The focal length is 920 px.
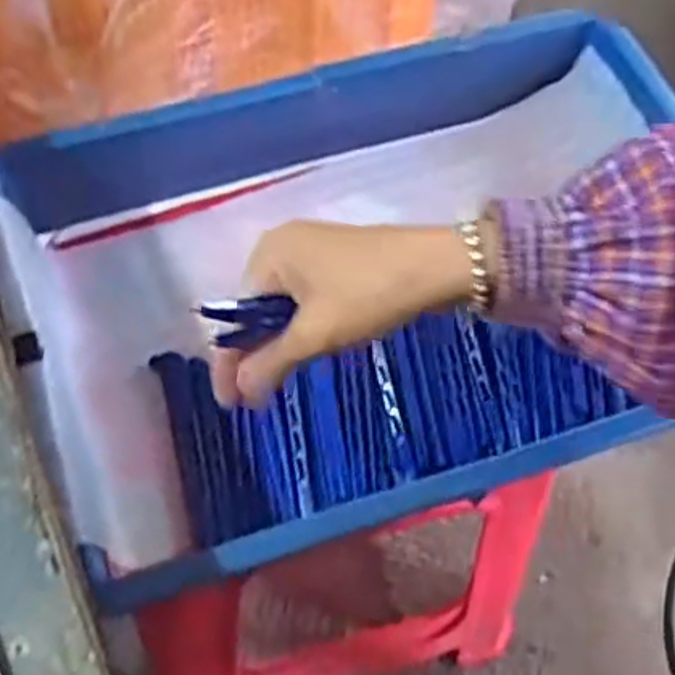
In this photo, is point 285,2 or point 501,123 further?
point 285,2

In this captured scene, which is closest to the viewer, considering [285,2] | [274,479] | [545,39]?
[274,479]

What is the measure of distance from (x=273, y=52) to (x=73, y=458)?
49.5 cm

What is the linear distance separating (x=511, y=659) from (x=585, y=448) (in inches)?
21.16

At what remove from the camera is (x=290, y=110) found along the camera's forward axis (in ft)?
1.903

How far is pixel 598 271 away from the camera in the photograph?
37.0 cm

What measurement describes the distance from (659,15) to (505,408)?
1.211 metres

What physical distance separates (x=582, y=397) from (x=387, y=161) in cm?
20.8

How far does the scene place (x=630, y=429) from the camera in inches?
18.69

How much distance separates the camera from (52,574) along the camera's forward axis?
34.0 cm

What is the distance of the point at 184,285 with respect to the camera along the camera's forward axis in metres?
0.575

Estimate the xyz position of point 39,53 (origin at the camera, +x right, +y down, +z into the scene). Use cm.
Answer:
(-23.0, -21.9, 69.6)

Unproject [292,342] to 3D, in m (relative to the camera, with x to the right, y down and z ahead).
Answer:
(-0.020, 0.002, 0.402)

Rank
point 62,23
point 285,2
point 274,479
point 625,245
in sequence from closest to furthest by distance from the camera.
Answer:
point 625,245
point 274,479
point 62,23
point 285,2

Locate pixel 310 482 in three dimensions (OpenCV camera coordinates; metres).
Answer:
(-0.015, 0.080, 0.506)

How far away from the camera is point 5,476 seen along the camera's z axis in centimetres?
35.4

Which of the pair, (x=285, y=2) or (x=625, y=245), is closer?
(x=625, y=245)

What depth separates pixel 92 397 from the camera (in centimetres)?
52.4

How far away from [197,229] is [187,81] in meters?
0.279

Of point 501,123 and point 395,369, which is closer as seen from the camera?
point 395,369

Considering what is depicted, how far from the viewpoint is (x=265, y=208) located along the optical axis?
60.4cm

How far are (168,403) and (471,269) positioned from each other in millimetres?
239

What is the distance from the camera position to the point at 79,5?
0.700 meters
